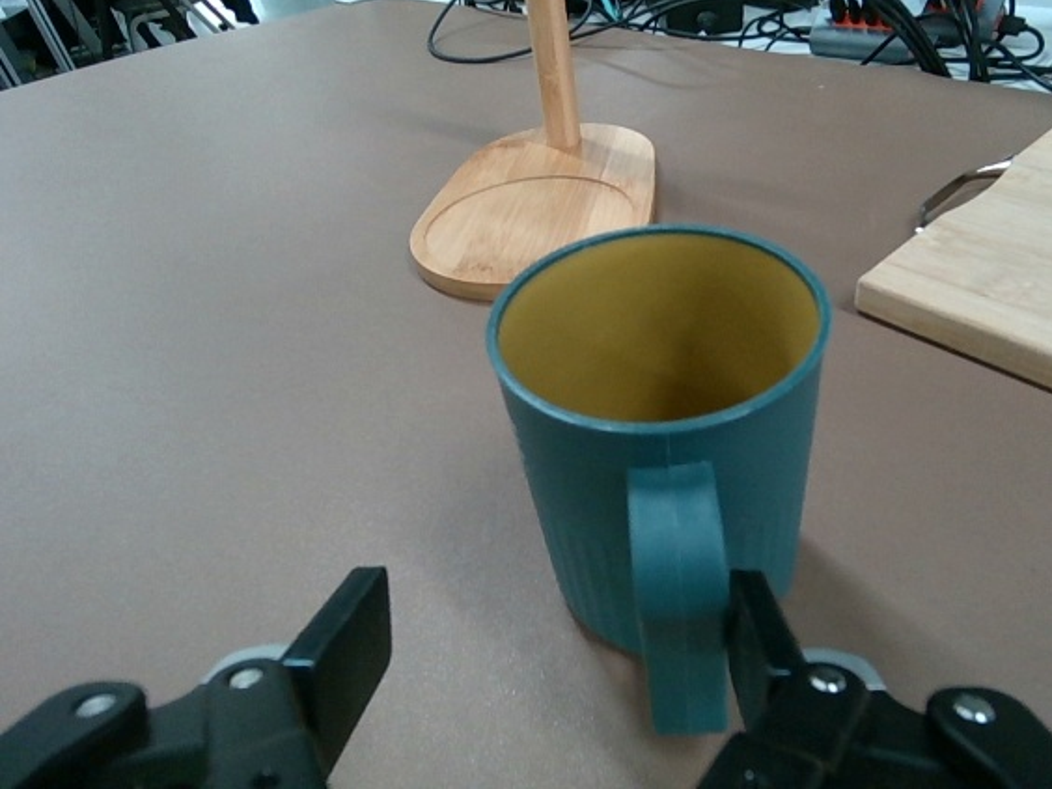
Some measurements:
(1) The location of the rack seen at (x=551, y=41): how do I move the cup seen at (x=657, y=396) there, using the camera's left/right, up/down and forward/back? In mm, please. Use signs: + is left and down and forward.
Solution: (51, -209, 213)
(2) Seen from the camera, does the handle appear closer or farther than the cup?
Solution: closer
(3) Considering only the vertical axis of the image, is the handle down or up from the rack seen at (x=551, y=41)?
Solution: down
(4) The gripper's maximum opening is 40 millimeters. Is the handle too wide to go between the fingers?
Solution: no
